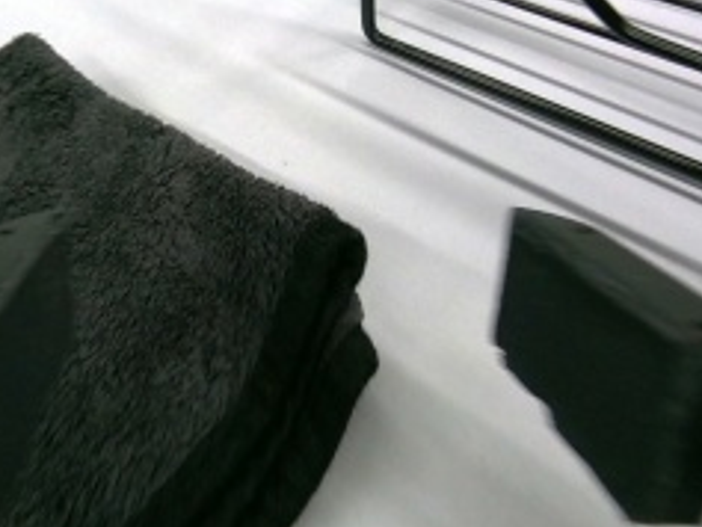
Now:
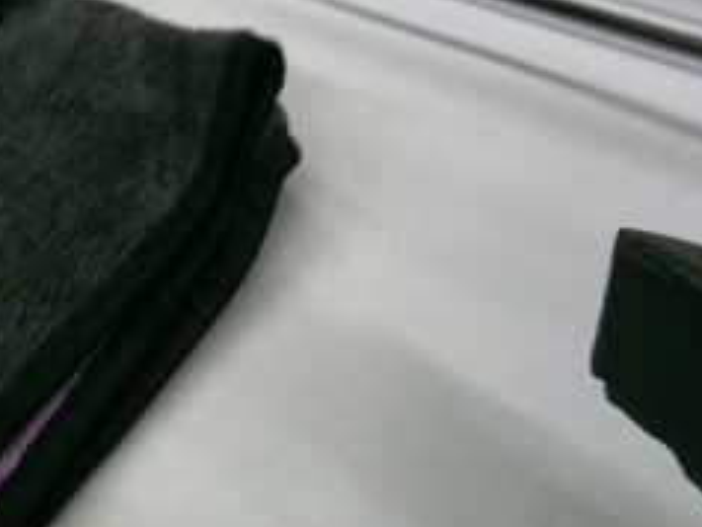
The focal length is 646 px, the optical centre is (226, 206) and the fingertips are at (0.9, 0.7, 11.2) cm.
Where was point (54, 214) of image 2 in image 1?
[83, 405]
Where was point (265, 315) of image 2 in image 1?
out of view
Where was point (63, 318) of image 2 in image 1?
out of view
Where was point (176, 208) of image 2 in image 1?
[227, 418]
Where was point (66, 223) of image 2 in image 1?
[96, 420]
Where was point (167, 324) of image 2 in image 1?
out of view
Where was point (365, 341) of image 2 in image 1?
out of view
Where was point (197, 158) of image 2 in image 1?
[255, 354]
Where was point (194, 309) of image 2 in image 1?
out of view
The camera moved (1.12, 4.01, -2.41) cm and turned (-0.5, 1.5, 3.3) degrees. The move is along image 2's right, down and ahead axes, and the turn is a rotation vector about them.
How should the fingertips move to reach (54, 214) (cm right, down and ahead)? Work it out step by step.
Match in image 1: (83, 405)
Lens distortion: small
Without the rotation = (83, 405) rotated by (0.5, -1.5, -3.3) degrees = (77, 408)
Parallax in y = 408 − 214 = 194 px
Pixels from centre = 408 − 206 = 202 px
Depth = (focal length × move down − pixels from centre × move ahead) / parallax = (646 × 4.01 − 202 × (-2.41)) / 194 = (2590.46 − (-486.82)) / 194 = 3077.28 / 194 = 15.9 cm
Right of the camera = (x − centre x) × depth / focal length = (54 − 226) × 15.9 / 646 = -4.2 cm
Down from the camera = (y − centre y) × depth / focal length = (214 − 206) × 15.9 / 646 = 0.2 cm
From the fingertips = (right, down, depth) − fingertips = (-4.2, 0.2, 15.9) − (0.9, 0.7, 11.2) = (-5.1, -0.5, 4.7) cm
Would the fingertips close on that exact spot? no
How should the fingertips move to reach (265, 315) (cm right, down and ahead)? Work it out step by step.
Match in image 1: out of view, so can't triangulate
Depth ≈ 15.3 cm
Right of the camera = (x − centre x) × depth / focal length = (265 − 226) × 15.3 / 646 = 0.9 cm
Down from the camera = (y − centre y) × depth / focal length = (315 − 206) × 15.3 / 646 = 2.6 cm
From the fingertips = (right, down, depth) − fingertips = (0.9, 2.6, 15.3) − (0.9, 0.7, 11.2) = (0.0, 1.9, 4.1) cm
Would the fingertips close on that exact spot? no
